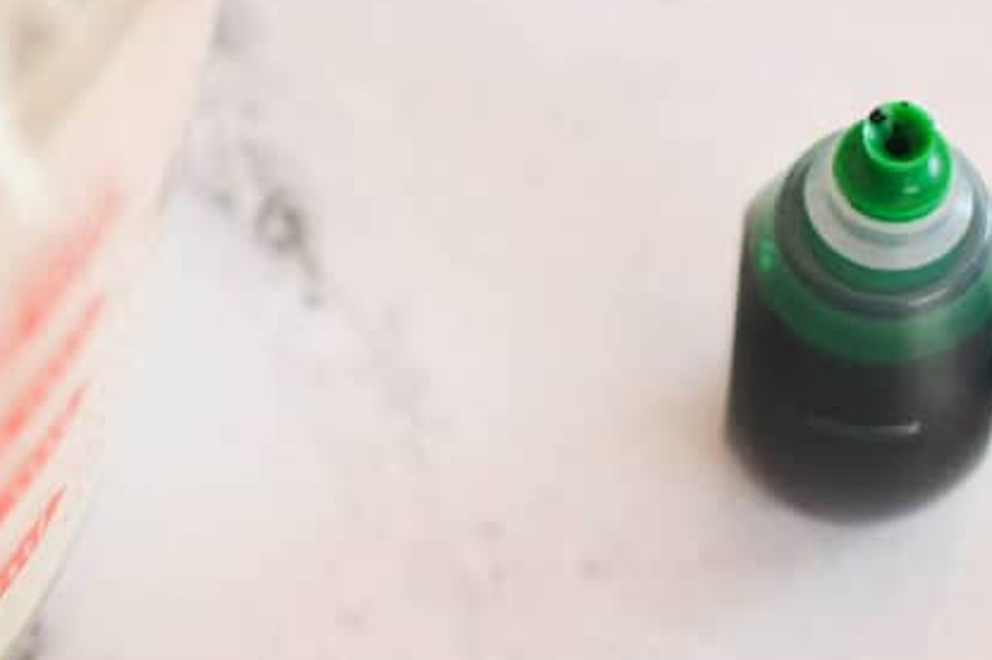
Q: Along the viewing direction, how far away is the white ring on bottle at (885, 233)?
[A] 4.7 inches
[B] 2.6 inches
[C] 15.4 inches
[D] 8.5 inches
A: [C] 15.4 inches
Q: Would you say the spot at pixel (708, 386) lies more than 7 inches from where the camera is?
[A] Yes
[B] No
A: [A] Yes
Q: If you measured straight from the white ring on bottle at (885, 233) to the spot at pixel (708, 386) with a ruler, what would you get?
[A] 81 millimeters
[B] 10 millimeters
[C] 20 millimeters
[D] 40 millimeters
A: [D] 40 millimeters
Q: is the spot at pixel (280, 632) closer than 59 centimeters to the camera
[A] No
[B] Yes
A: [B] Yes
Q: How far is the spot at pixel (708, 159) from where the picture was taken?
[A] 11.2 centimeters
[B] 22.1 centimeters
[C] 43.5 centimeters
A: [C] 43.5 centimeters
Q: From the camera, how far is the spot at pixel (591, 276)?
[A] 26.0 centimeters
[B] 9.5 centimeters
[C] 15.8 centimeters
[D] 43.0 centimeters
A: [D] 43.0 centimeters
